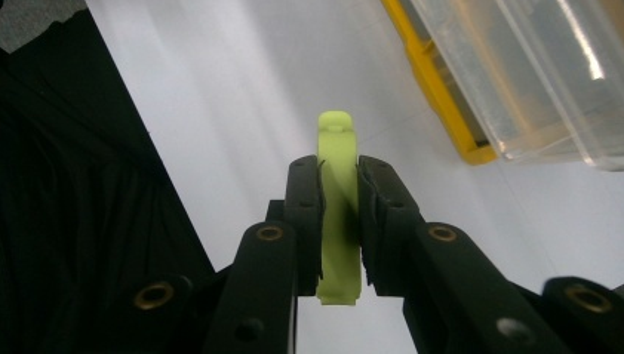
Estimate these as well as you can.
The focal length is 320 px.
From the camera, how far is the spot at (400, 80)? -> 0.379 metres
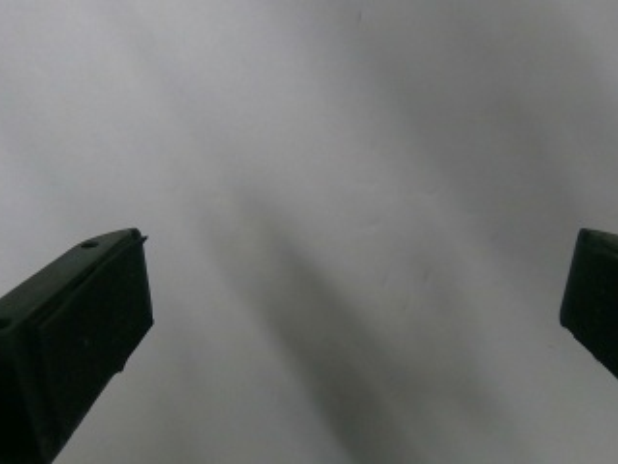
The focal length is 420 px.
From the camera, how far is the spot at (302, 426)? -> 0.138 metres
